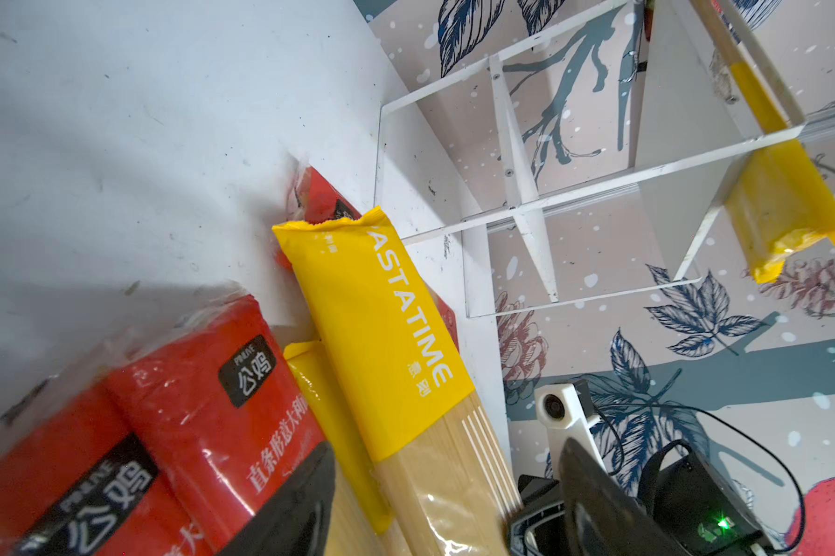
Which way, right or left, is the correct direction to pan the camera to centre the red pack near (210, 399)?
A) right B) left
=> B)
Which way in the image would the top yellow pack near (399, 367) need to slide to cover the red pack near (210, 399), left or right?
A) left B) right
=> A)
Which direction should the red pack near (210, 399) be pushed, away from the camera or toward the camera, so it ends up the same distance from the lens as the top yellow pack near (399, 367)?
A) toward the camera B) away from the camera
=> B)
